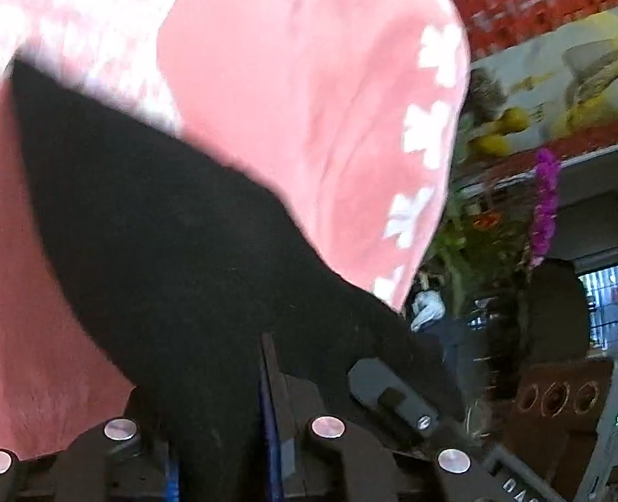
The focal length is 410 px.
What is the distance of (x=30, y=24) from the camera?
0.657 feet

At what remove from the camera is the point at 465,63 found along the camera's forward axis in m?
0.65

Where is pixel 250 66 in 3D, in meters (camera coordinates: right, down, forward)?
(-0.056, -0.194, 0.402)

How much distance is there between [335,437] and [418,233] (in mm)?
658

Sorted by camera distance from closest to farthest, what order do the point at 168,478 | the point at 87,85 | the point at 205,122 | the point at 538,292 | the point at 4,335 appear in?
the point at 168,478 → the point at 4,335 → the point at 87,85 → the point at 205,122 → the point at 538,292

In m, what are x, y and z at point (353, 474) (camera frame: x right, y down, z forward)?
(0.010, 0.041, 0.068)

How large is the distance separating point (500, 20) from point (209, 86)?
1009 millimetres

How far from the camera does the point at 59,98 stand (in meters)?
0.19

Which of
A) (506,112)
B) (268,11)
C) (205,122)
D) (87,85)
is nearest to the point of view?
(87,85)

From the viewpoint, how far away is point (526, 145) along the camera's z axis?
1.57m

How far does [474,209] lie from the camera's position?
5.575 ft

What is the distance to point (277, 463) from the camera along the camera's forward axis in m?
0.07

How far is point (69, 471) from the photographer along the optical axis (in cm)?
5.8

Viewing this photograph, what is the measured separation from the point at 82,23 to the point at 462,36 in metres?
0.64

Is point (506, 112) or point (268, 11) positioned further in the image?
point (506, 112)

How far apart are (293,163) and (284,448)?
0.37 m

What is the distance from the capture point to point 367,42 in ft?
1.89

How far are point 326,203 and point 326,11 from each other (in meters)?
0.34

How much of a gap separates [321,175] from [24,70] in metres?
0.34

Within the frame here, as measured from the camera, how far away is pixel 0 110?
0.18 metres

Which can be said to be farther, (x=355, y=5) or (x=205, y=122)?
(x=355, y=5)

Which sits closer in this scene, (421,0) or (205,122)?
(205,122)

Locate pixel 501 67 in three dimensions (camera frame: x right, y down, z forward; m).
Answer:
(0.645, -0.568, 1.127)
